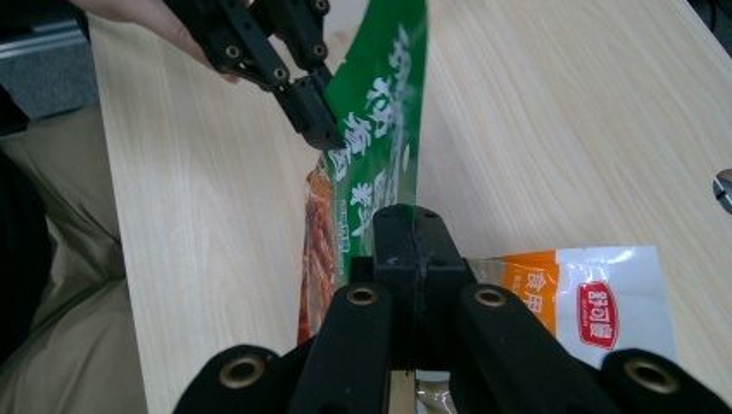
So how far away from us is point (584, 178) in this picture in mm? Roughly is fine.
329
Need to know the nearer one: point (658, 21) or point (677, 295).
point (677, 295)
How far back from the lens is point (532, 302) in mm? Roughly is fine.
249
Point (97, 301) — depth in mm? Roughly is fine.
369
